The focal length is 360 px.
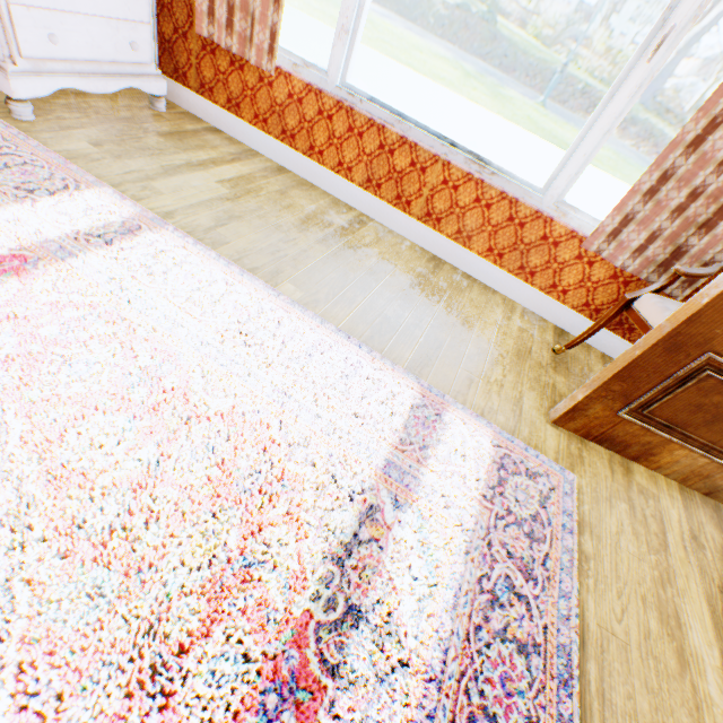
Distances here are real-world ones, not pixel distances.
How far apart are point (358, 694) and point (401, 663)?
163mm

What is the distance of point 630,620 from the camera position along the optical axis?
1.39m

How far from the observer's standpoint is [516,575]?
51.9 inches

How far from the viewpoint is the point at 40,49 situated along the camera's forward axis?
6.95 ft

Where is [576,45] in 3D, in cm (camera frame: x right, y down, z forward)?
(3064, -4495, 5147)

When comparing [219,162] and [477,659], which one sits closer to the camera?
[477,659]

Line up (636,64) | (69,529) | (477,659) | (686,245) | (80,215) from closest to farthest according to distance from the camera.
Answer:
(69,529) → (477,659) → (80,215) → (636,64) → (686,245)

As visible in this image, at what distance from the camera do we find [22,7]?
6.44 ft

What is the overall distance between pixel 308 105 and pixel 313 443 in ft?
8.55

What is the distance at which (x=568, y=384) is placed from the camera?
7.66ft

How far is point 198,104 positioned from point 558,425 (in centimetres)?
372

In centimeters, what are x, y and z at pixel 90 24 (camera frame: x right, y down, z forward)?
(-169, -211, 226)

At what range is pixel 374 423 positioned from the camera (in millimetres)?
1569

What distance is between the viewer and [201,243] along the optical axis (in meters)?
1.98

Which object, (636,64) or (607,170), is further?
(607,170)

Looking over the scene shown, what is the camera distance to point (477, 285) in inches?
111

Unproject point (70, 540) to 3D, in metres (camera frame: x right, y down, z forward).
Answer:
(-0.78, 0.48, 0.97)

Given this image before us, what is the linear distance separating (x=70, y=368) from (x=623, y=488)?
2528 mm

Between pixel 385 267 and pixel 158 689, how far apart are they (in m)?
2.31

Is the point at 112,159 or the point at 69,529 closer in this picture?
the point at 69,529

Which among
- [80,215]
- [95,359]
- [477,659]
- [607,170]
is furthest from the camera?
[607,170]

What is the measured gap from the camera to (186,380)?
4.59 ft

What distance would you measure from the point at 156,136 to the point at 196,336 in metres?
2.08
